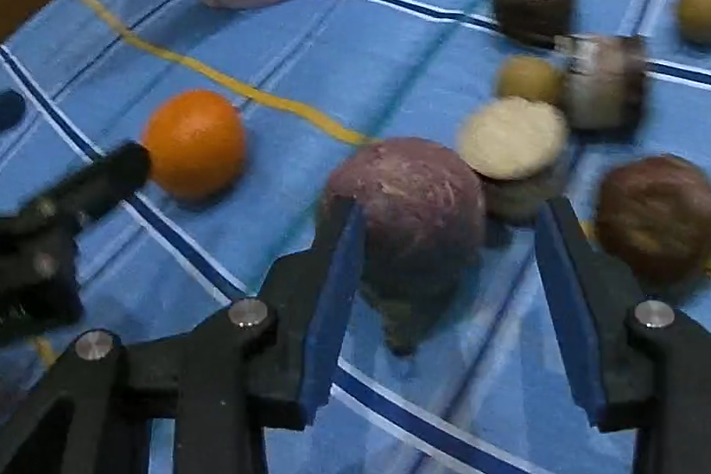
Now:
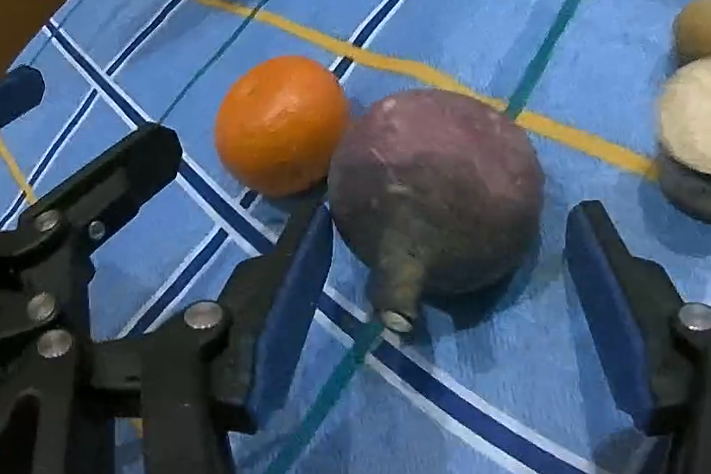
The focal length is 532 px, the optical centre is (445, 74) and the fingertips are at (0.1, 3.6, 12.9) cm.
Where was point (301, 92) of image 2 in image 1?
[208, 119]
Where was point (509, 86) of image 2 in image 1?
[368, 122]
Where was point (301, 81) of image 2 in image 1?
[209, 111]
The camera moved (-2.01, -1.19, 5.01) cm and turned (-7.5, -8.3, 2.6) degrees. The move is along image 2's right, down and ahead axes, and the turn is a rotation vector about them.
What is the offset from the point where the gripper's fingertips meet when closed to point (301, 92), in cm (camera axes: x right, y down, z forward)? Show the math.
Same point in image 1: (208, 119)
Lens distortion: too large to triangulate
Depth by eye ~ 15.9 cm
Right of the camera = (x - centre x) * depth / focal length = (301 - 445) * 15.9 / 532 = -4.3 cm
Down from the camera = (y - centre y) * depth / focal length = (92 - 74) * 15.9 / 532 = 0.5 cm
From the fingertips = (right, down, depth) - fingertips = (-4.3, 0.5, 15.9) - (0.1, 3.6, 12.9) = (-4.4, -3.1, 3.0) cm
Between the fingers? no
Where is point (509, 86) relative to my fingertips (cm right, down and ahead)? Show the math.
Same point in image 1: (368, 122)
Lens distortion: small
Without the rotation = (368, 122) rotated by (7.5, 8.3, -2.6) degrees = (446, 54)
Shift in x = 446 - 509 = -63 px
Pixels from centre = 446 - 445 = 1 px
Depth = (focal length * move right - pixels from centre * move ahead) / shift = (532 * (-2.01) - 1 * 5.01) / (-63) = (-1069.32 - 5.01) / (-63) = -1074.33 / (-63) = 17.1 cm
Right of the camera = (x - centre x) * depth / focal length = (509 - 445) * 17.1 / 532 = 2.1 cm
Down from the camera = (y - centre y) * depth / focal length = (86 - 74) * 17.1 / 532 = 0.4 cm
From the fingertips = (right, down, depth) - fingertips = (2.1, 0.4, 17.1) - (0.1, 3.6, 12.9) = (2.0, -3.2, 4.2) cm
Between the fingers? no
